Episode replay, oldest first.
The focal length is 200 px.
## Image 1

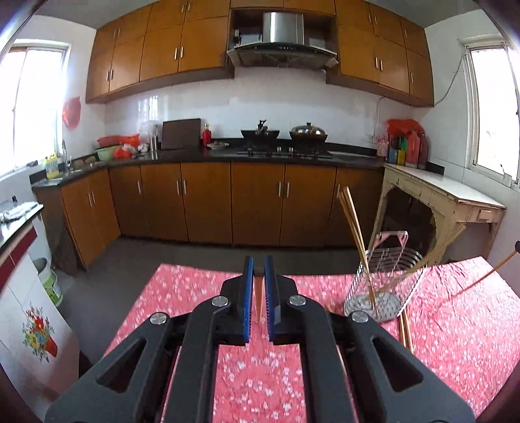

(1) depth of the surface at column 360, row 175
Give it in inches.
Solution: The surface at column 360, row 175 lies at roughly 53 inches from the camera.
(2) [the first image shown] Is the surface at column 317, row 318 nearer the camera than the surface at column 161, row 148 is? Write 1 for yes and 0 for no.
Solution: 1
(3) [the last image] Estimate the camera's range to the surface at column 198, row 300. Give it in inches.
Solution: In camera coordinates, the surface at column 198, row 300 has a depth of 14 inches.
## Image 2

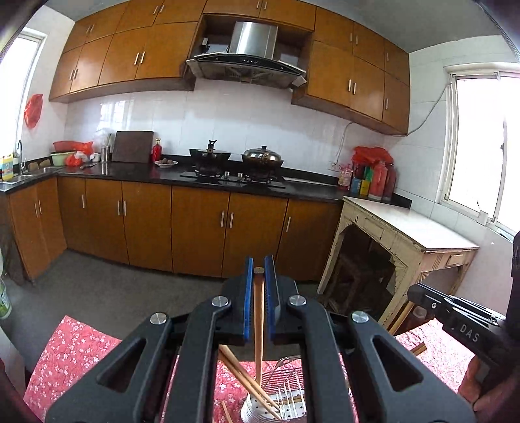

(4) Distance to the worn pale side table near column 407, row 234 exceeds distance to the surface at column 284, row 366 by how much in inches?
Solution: How much farther the worn pale side table near column 407, row 234 is than the surface at column 284, row 366 from the camera: 15 inches.
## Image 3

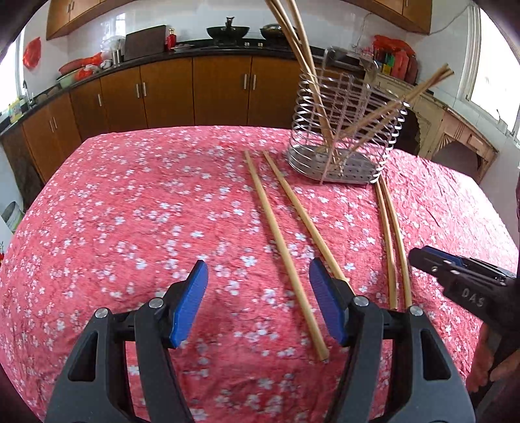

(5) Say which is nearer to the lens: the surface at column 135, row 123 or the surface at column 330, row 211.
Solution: Comparing the surface at column 135, row 123 and the surface at column 330, row 211, the smaller distance from the camera belongs to the surface at column 330, row 211.
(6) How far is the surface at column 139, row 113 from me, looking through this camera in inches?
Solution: Looking through the camera, the surface at column 139, row 113 is about 45 inches away.
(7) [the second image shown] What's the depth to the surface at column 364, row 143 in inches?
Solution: The distance from the camera to the surface at column 364, row 143 is 71 inches.
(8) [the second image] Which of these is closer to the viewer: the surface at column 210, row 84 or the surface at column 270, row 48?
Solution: Comparing the surface at column 210, row 84 and the surface at column 270, row 48, the smaller distance from the camera belongs to the surface at column 270, row 48.
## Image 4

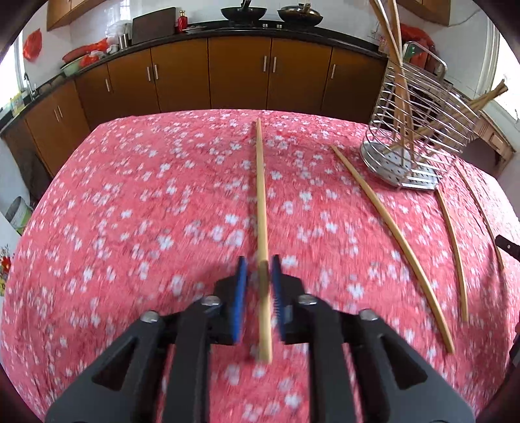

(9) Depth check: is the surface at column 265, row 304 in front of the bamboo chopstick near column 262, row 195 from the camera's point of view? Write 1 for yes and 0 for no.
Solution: 1
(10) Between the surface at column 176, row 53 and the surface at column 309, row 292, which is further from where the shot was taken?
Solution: Comparing the surface at column 176, row 53 and the surface at column 309, row 292, the more distant object is the surface at column 176, row 53.
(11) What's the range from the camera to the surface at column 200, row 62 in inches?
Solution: The distance from the camera to the surface at column 200, row 62 is 37 inches.
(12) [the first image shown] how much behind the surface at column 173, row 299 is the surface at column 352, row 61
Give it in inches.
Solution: Relative to the camera, the surface at column 352, row 61 is deeper than the surface at column 173, row 299 by 32 inches.
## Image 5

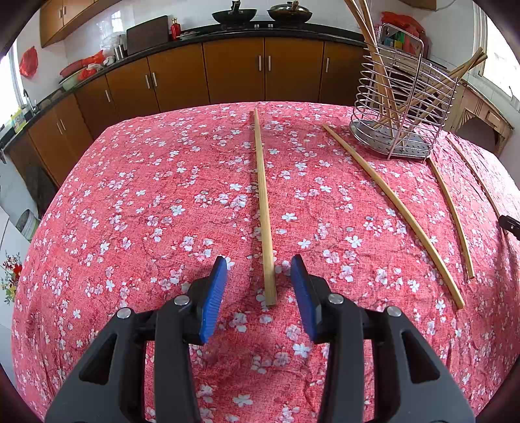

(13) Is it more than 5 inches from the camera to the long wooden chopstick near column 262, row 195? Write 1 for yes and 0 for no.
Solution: 1
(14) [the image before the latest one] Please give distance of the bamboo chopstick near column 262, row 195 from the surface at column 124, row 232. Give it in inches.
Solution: The 3D distance between the bamboo chopstick near column 262, row 195 and the surface at column 124, row 232 comes to 5 inches.
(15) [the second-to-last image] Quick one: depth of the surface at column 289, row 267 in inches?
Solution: The depth of the surface at column 289, row 267 is 5 inches.
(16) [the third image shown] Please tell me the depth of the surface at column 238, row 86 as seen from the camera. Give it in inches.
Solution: Relative to the camera, the surface at column 238, row 86 sits at a depth of 44 inches.
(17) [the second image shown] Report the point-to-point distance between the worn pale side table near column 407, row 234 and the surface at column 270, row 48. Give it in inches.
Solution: The estimated distance from the surface at column 270, row 48 to the worn pale side table near column 407, row 234 is 60 inches.
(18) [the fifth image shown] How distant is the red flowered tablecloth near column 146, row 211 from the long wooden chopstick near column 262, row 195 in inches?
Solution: The red flowered tablecloth near column 146, row 211 lies at a distance from the long wooden chopstick near column 262, row 195 of about 4 inches.
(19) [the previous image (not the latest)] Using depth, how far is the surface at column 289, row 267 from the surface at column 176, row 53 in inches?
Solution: The surface at column 176, row 53 lies at a distance from the surface at column 289, row 267 of about 53 inches.
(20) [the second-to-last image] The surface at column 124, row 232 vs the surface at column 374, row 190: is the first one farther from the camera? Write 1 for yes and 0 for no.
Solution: 0
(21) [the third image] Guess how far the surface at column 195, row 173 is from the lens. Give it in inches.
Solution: The distance from the camera to the surface at column 195, row 173 comes out to 9 inches.
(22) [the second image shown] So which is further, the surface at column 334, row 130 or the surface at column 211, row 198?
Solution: Measured from the camera, the farther of the surface at column 334, row 130 and the surface at column 211, row 198 is the surface at column 334, row 130.
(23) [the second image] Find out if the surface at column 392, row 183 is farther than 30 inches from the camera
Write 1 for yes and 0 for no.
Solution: 1
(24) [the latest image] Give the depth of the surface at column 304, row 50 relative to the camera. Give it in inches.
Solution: In camera coordinates, the surface at column 304, row 50 has a depth of 36 inches.
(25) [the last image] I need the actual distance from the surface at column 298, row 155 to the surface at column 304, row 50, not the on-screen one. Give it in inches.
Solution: The straight-line distance between the surface at column 298, row 155 and the surface at column 304, row 50 is 48 inches.
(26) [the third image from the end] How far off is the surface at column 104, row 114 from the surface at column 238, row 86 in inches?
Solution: Going straight from the surface at column 238, row 86 to the surface at column 104, row 114 covers 42 inches.
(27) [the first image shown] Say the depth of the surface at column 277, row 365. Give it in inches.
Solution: From the lens, the surface at column 277, row 365 is about 10 inches away.
